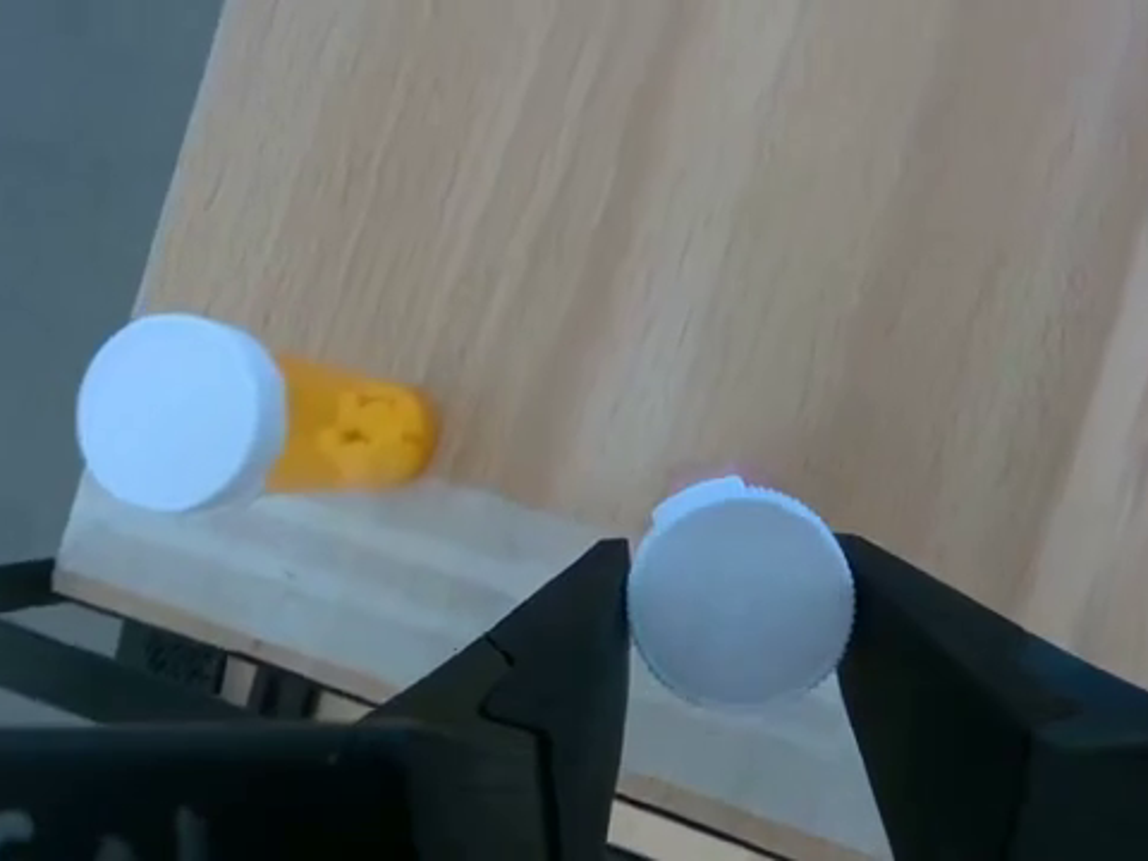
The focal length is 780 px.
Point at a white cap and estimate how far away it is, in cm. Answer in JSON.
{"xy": [182, 391], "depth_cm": 10.1}
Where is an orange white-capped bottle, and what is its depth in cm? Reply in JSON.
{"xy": [221, 422], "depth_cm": 10.0}
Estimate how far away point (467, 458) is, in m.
0.160
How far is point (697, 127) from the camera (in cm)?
15.6
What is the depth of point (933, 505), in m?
0.148
